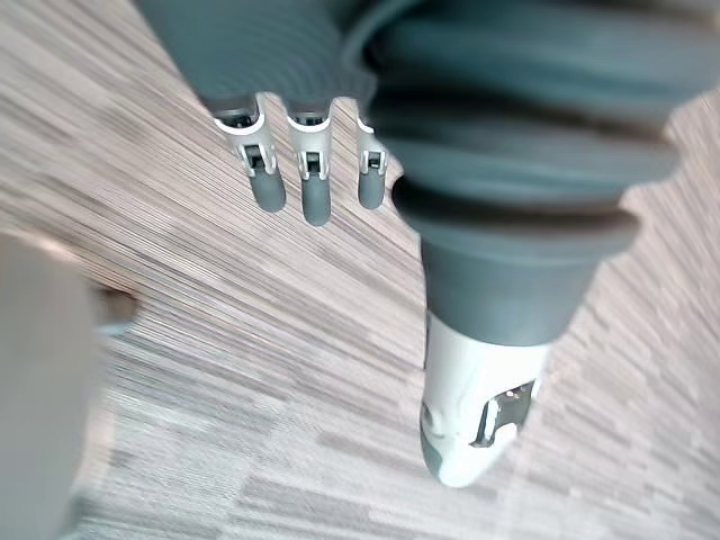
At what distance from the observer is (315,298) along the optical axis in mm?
644

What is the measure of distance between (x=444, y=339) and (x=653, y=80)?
0.172 ft

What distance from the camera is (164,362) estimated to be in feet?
1.707

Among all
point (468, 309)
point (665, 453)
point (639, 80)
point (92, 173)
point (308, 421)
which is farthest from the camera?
point (665, 453)

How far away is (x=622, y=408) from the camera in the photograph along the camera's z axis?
3.958ft

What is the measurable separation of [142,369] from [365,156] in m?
0.516

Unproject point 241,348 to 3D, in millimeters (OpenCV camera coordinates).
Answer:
(-215, 118, 575)

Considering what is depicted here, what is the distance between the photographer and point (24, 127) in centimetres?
45.4

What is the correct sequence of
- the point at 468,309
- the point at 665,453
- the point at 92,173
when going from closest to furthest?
the point at 468,309, the point at 92,173, the point at 665,453

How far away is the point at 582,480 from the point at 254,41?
1386 millimetres

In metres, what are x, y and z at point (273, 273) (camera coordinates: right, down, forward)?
(-0.170, -0.008, 0.608)

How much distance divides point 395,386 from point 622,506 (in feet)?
3.607

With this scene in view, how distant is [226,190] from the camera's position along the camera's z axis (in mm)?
575

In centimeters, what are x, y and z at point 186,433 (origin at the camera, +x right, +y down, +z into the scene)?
(-28.3, 24.1, 52.9)

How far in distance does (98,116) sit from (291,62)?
0.608 m

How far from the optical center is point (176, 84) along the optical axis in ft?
1.788

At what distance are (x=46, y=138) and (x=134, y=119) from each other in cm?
11.2

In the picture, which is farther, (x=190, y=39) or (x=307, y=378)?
(x=307, y=378)

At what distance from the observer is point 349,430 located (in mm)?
671

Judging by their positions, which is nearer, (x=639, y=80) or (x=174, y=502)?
(x=639, y=80)

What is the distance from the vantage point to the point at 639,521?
4.080ft

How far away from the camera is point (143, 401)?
0.504 meters

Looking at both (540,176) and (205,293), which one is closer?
(540,176)
